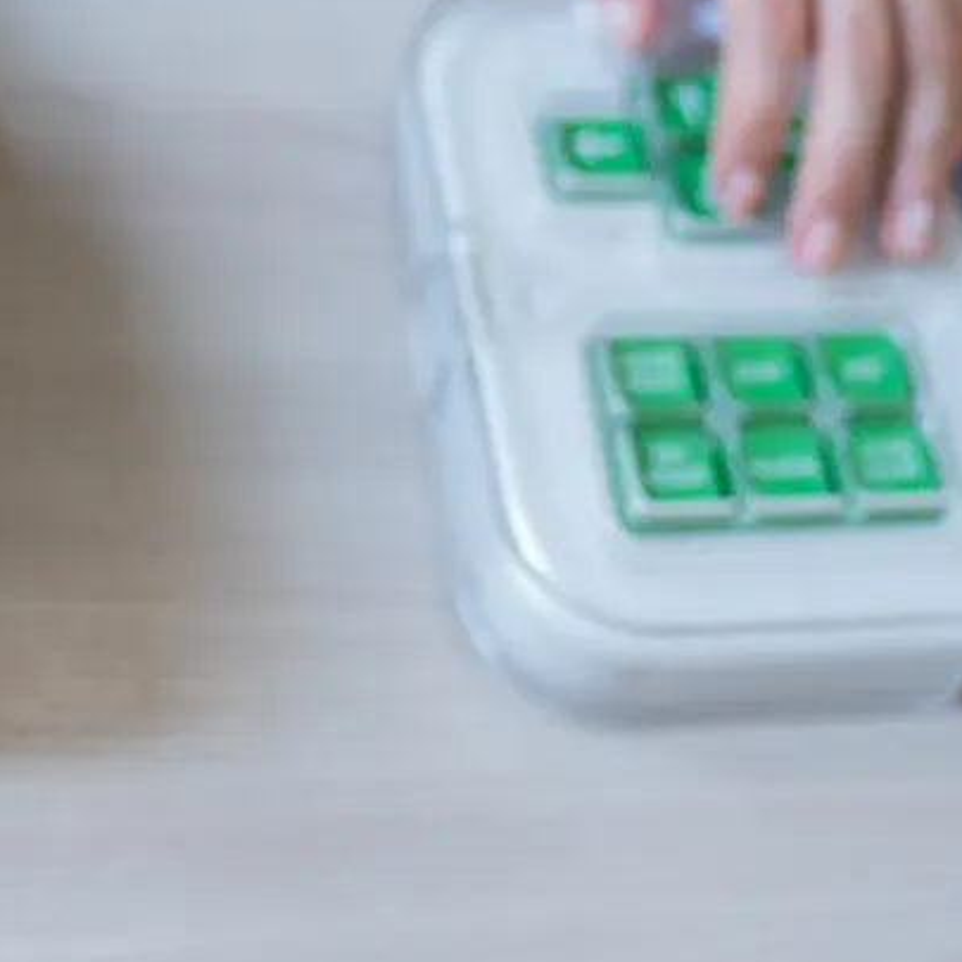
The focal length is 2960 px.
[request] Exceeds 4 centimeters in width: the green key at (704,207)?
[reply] No.
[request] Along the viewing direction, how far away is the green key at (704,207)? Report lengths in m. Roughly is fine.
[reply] About 0.61 meters.
